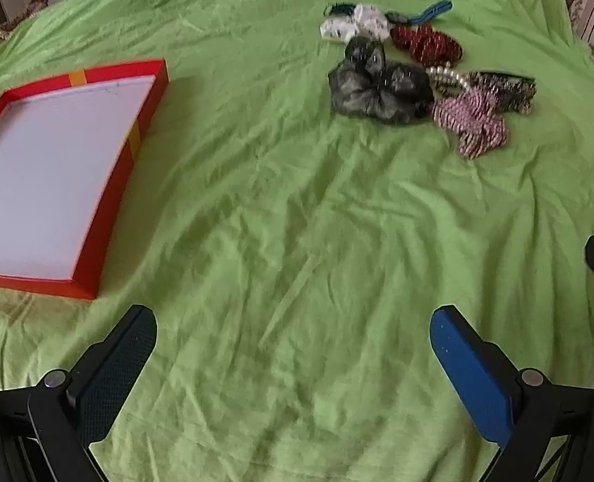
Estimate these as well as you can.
Depth of the spot at pixel (412, 94) from the viewer (centimetres)? No need to be exact.
27 cm
The spot at pixel (375, 139) vs the spot at pixel (182, 14), which is nearer the lens?
The spot at pixel (375, 139)
Looking at this photo, what's the depth of the spot at pixel (507, 234) (centimetres)? No need to be exact.
21 cm
Is the spot at pixel (329, 459) farther from the camera than the spot at pixel (124, 156), or is it the other way around?
The spot at pixel (124, 156)
The spot at pixel (433, 220) is how far from the camera (centimetres)? No need to be exact.
23 cm
